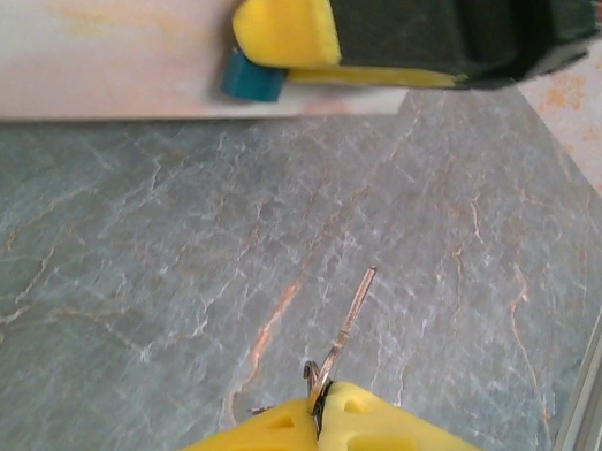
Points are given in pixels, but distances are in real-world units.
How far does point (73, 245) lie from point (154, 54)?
0.09 meters

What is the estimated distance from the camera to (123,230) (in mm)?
207

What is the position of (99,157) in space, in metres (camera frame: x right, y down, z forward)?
(-0.096, -0.032, 0.219)

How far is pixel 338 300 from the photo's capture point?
0.26 meters

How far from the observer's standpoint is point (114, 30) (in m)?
0.14

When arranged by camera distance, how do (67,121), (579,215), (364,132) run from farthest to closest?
(579,215)
(364,132)
(67,121)

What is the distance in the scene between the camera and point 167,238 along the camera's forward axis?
0.712 feet

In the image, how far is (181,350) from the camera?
194mm

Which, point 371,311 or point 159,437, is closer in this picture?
point 159,437

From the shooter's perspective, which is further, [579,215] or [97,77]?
[579,215]

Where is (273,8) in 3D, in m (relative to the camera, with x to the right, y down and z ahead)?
(-0.008, -0.063, 0.134)

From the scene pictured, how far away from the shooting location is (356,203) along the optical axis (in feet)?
1.01

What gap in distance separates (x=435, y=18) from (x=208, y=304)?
15.3cm

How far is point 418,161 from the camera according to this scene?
0.38 meters

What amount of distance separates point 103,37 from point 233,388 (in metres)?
0.14

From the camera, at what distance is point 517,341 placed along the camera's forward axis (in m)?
0.34

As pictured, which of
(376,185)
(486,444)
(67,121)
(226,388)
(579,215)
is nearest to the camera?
(226,388)

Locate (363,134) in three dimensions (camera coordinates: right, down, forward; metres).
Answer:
(0.048, -0.071, 0.352)

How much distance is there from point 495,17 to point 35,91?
0.13 metres

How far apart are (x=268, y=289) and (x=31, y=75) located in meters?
0.14

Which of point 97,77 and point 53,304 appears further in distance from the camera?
point 53,304

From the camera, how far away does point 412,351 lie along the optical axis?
0.27m

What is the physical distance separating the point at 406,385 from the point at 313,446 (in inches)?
7.99
